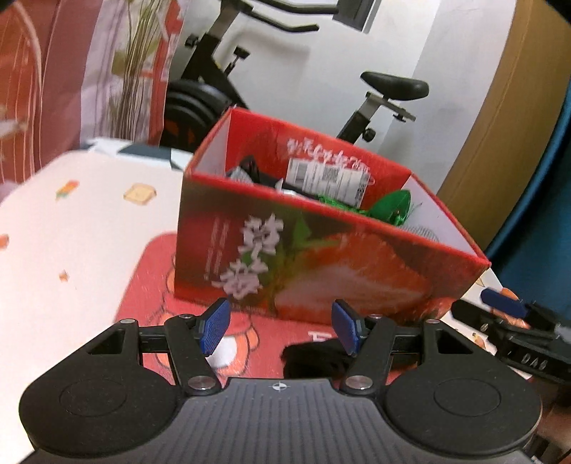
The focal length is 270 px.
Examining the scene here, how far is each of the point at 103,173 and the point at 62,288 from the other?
22.8cm

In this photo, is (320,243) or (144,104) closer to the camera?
(320,243)

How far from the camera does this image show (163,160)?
1.423ft

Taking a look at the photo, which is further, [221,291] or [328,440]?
[221,291]

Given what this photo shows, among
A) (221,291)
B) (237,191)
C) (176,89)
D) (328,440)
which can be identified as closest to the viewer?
(328,440)

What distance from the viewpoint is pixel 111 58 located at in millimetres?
350

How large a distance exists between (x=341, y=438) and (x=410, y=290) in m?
0.223

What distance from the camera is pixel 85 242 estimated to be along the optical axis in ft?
0.781

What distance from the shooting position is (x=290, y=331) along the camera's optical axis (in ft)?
0.808

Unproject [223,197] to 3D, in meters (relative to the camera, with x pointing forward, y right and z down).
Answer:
(0.169, -0.037, -0.028)

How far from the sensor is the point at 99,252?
236 millimetres

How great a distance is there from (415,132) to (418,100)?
161 mm

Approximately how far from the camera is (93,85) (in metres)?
0.343

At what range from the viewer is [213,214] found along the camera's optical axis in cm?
17.7

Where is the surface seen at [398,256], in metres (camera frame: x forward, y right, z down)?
(0.206, 0.097, 0.013)

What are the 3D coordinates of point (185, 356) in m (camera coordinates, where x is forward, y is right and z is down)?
(0.072, -0.029, 0.035)

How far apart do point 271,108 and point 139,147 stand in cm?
77.9

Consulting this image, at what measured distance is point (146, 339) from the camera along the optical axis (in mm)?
88

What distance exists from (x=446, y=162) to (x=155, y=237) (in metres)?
0.831

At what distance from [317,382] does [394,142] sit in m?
1.218

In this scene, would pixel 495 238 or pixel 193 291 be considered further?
pixel 495 238

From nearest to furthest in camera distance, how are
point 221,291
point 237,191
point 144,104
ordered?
point 237,191 → point 221,291 → point 144,104

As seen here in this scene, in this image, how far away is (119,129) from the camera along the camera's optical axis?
20.12 inches
